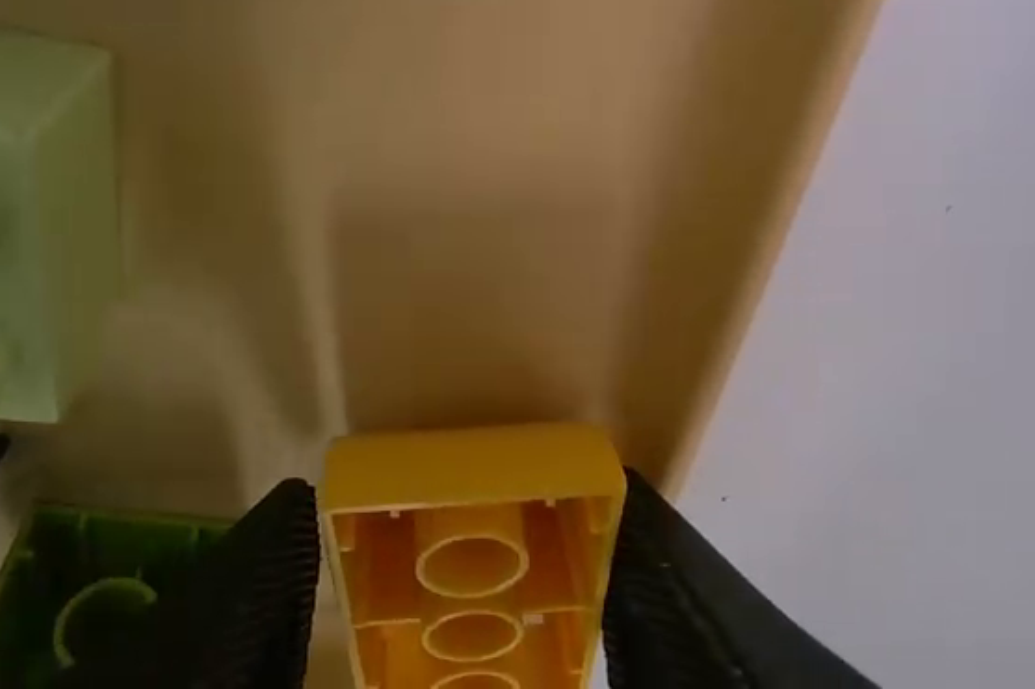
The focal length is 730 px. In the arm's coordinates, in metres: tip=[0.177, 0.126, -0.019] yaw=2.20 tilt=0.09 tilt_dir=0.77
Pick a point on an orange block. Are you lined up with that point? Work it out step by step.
Orange block: pixel (476, 472)
Where the gripper would land: (460, 513)
Gap right in the image ≈ 0.002 m
Gap up in the image ≈ 0.020 m
Image right, in the arm's axes = (cos(yaw), sin(yaw)) = (cos(2.20), sin(2.20)) = (-0.589, 0.808)
Image up, in the arm's axes = (-sin(yaw), cos(yaw)) = (-0.808, -0.589)
Move = gap right × image right + gap up × image up = 0.002 × (-0.589, 0.808) + 0.020 × (-0.808, -0.589) = (-0.017, -0.010) m
Goal = tip + move = (0.177, 0.126) + (-0.017, -0.010) = (0.160, 0.116) m
Length of the move = √((-0.017)² + (-0.010)²) = 0.01972 m
Lined up (within 0.02 m)? 0.01972 < 0.02, so yes
